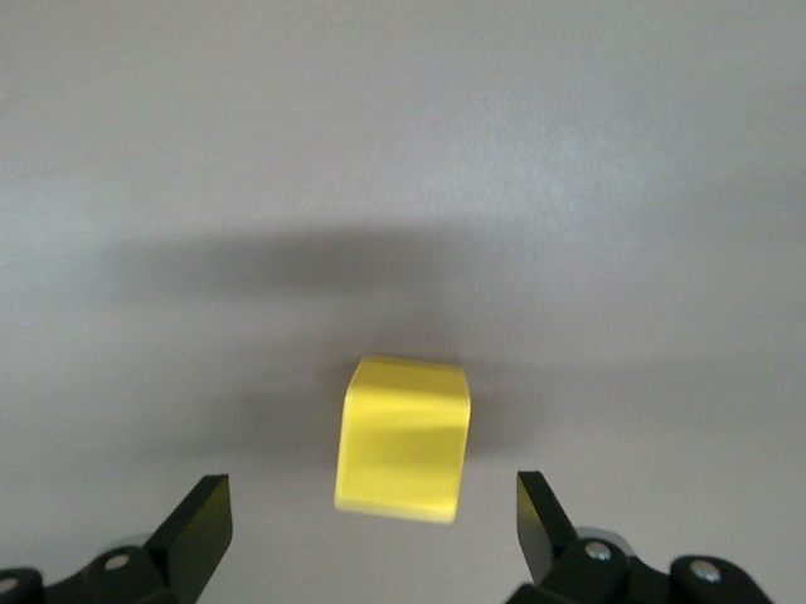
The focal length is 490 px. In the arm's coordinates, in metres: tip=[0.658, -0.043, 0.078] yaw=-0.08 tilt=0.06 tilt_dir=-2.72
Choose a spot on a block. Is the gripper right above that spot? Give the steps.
Block: at (403, 438)
Going straight down, the gripper lands at: (381, 445)
Error right in the picture ≈ 0.009 m
Error up in the picture ≈ 0.003 m
Picture right, in the arm's axes = (cos(yaw), sin(yaw)) = (cos(-0.08), sin(-0.08)) = (0.997, -0.080)
Picture up, in the arm's axes = (-sin(yaw), cos(yaw)) = (0.080, 0.997)
Move = error right · picture right + error up · picture up = 0.009 · (0.997, -0.080) + 0.003 · (0.080, 0.997) = (0.009, 0.002) m
New position = tip + move = (0.658, -0.043) + (0.009, 0.002) = (0.667, -0.041) m
Distance to move = √(0.009² + 0.002²) = 0.009 m
Lined up (within 0.02 m)? 0.009 < 0.02, so yes
